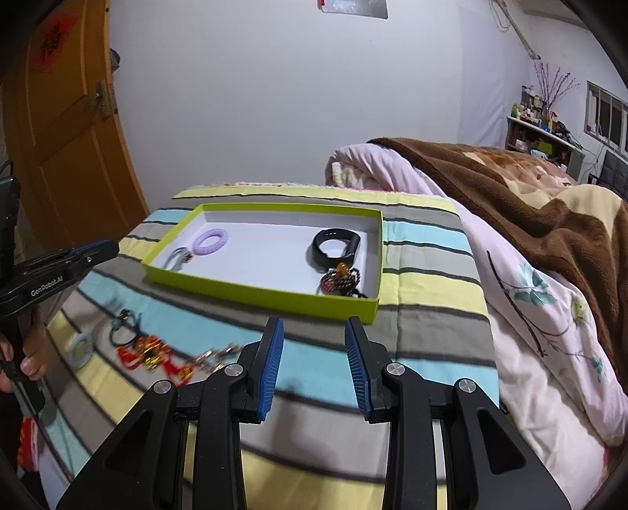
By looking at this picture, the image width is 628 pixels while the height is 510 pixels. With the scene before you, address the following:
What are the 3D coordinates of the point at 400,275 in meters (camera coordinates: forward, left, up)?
(0.245, -0.093, -0.013)

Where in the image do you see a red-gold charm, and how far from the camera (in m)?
(151, 355), 0.182 m

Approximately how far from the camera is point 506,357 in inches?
10.03

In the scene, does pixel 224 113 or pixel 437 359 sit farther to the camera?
pixel 224 113

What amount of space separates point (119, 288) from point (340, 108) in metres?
1.31

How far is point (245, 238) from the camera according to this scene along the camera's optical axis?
0.32m

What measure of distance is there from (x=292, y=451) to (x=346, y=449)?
3.8 cm

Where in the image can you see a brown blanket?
(530, 196)

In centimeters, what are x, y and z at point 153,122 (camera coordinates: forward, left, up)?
(91.6, 84.2, 74.7)

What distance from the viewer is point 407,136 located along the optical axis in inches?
51.14

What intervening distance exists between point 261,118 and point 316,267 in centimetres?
114.4

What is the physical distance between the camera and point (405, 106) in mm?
1167

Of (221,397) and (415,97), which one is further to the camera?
(415,97)

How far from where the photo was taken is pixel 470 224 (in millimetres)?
361

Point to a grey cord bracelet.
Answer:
(177,257)

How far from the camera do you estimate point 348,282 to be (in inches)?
8.57

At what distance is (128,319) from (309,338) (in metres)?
0.22

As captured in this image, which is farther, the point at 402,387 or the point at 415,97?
the point at 415,97

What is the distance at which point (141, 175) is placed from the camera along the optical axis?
107.5 cm

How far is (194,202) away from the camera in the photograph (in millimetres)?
442

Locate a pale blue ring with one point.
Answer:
(81, 349)

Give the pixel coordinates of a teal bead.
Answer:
(116,323)

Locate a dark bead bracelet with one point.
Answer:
(340,280)
